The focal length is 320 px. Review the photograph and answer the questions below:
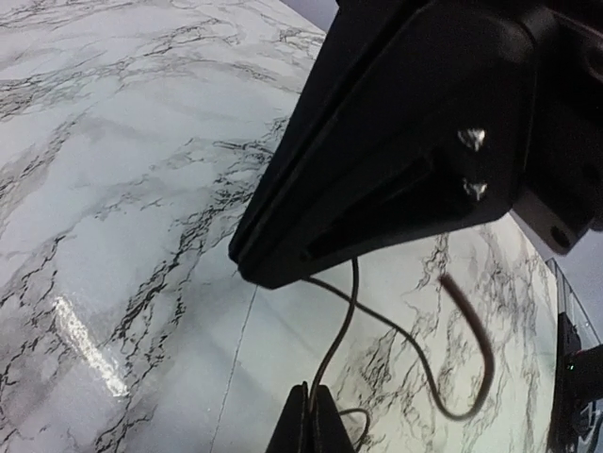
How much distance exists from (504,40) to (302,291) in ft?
0.466

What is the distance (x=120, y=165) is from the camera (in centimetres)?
14.5

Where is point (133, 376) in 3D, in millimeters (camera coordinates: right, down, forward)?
(-68, 56, 103)

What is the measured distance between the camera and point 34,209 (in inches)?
4.35

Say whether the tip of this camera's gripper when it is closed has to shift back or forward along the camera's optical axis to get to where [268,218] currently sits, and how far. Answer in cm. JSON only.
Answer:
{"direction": "back", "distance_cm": 2.2}

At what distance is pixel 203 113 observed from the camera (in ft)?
0.635

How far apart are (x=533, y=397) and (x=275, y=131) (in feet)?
1.036

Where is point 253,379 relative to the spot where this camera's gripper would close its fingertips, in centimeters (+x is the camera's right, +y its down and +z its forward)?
(-2.4, 1.0, 3.3)

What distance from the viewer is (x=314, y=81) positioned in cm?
6.6

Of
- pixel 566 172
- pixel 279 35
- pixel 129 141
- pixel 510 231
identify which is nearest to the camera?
pixel 566 172

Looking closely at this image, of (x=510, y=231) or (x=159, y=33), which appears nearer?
(x=159, y=33)

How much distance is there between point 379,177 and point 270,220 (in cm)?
2.6

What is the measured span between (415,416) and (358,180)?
15.4 cm

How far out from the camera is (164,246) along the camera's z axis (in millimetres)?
137

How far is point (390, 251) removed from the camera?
8.25 inches

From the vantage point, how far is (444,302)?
0.691ft

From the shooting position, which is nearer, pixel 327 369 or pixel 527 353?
pixel 327 369

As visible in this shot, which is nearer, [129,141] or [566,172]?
[566,172]

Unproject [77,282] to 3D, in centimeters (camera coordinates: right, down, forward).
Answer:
(-9.6, 2.1, 10.8)

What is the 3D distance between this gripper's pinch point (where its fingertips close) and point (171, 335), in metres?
0.064

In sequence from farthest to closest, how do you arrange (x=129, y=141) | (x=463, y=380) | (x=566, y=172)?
(x=463, y=380) → (x=129, y=141) → (x=566, y=172)

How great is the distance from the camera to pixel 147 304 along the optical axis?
0.120 meters

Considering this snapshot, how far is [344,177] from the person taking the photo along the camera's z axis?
0.197 ft

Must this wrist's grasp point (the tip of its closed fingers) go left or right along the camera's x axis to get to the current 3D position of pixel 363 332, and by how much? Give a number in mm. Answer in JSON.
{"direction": "right", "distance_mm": 29}

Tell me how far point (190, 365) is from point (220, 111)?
0.533 ft

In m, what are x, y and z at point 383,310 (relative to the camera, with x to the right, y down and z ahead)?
(0.045, 0.045, 0.180)

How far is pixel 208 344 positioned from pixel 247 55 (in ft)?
0.826
